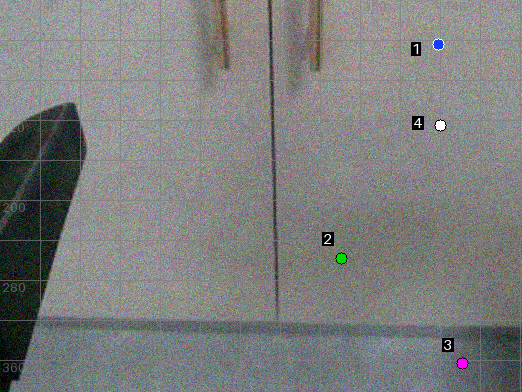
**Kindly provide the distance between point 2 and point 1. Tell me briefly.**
11.6 in or so.

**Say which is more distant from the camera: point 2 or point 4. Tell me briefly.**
That would be point 2.

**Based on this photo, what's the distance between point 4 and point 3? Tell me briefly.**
Roughly 17.1 in.

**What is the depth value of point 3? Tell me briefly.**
It's roughly 34.7 in from the lens.

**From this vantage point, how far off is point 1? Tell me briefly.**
Looks like 20.5 in.

